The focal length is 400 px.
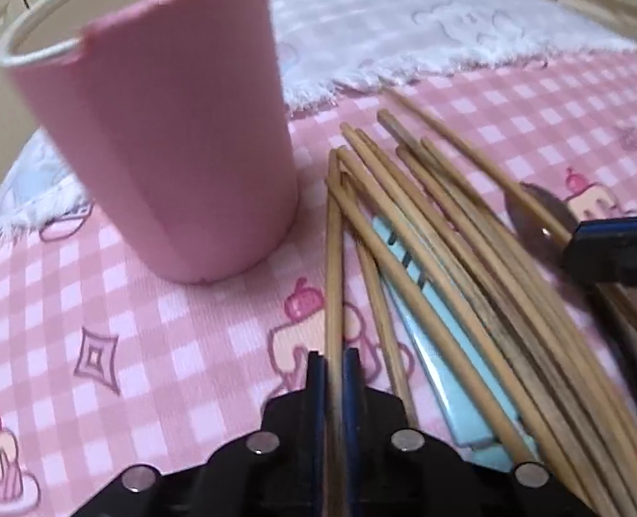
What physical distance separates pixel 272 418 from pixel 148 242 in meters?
0.075

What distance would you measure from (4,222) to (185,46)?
0.620 feet

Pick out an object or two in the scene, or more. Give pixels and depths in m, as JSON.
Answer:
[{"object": "tall pink cup", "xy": [169, 121], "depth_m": 0.088}, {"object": "light blue utensil", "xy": [447, 383], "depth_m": 0.126}]

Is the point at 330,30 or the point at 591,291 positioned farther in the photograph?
the point at 330,30

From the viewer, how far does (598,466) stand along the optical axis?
0.100m

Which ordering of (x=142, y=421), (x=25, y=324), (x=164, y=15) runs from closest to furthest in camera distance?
(x=164, y=15) → (x=142, y=421) → (x=25, y=324)

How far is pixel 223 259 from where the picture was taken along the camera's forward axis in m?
0.143

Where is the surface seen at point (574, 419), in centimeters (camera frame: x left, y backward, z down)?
(-8.9, -11.0, 5.6)

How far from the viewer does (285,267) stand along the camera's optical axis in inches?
6.12

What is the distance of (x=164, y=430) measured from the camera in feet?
0.413

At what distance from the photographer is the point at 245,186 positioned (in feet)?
0.407

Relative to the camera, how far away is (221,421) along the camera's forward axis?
0.127 meters

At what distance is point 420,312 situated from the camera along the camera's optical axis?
13.7cm

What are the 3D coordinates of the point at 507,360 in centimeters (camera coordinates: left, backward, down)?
(-6.6, -12.6, 3.6)

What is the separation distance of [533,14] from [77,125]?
336mm

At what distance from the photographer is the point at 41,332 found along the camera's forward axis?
147 millimetres

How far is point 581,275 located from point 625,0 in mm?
776

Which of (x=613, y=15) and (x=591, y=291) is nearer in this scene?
(x=591, y=291)
